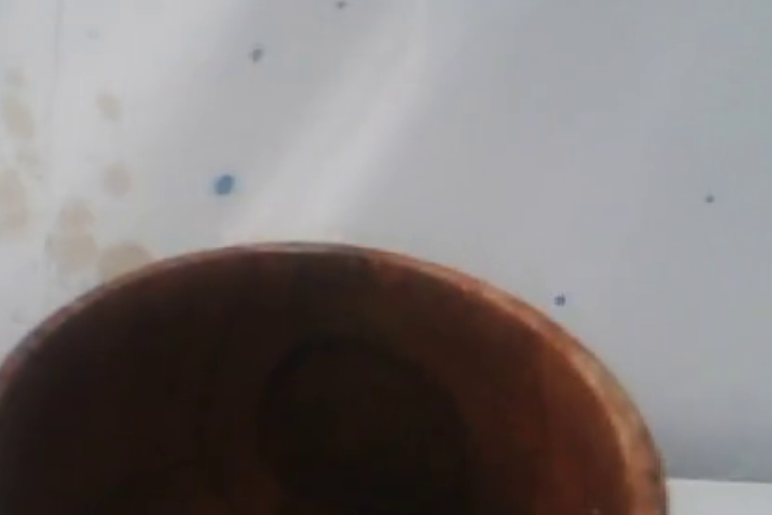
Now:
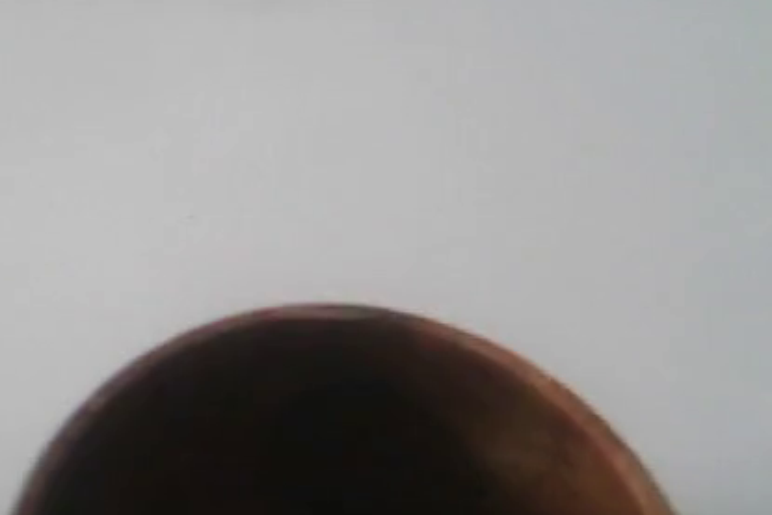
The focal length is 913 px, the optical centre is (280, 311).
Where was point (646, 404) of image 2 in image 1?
out of view
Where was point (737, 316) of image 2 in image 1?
out of view
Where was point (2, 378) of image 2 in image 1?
out of view
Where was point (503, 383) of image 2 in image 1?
moved
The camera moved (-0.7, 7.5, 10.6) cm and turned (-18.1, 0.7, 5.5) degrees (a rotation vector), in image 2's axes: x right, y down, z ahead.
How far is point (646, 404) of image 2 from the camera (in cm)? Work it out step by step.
Same point in image 1: out of view, so can't triangulate
Depth ~ 20.9 cm
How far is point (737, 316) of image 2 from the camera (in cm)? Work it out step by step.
Same point in image 1: out of view, so can't triangulate
Depth ~ 23.4 cm
